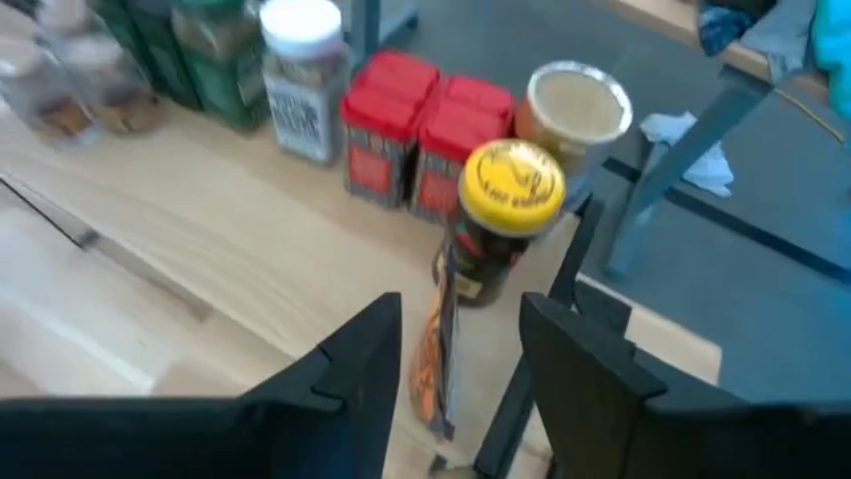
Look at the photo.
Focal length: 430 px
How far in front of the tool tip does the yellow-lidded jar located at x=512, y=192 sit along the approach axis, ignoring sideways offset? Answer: I'd say 9.7 centimetres.
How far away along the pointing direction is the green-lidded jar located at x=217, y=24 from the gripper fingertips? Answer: Approx. 18.1 centimetres.
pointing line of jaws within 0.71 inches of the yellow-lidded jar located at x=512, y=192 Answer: no
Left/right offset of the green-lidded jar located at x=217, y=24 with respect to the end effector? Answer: From here, 13.2 centimetres left.
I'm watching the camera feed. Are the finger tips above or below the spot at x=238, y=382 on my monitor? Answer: In the shot, the finger tips are above the spot at x=238, y=382.
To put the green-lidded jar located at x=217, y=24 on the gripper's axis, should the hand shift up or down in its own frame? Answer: Go up.
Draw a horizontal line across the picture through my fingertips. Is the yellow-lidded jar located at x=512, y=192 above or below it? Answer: In the picture, the yellow-lidded jar located at x=512, y=192 is above the fingertips.
